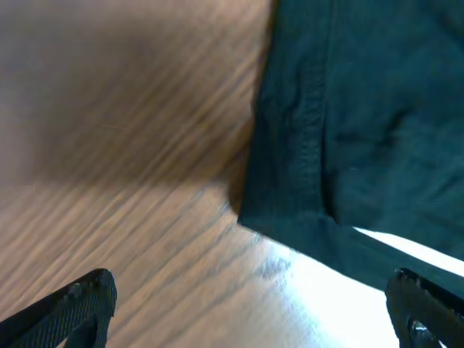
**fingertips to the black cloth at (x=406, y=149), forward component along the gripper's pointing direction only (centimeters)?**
8.6

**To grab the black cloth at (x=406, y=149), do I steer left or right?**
right

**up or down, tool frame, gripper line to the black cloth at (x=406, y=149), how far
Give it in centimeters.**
1.0 up

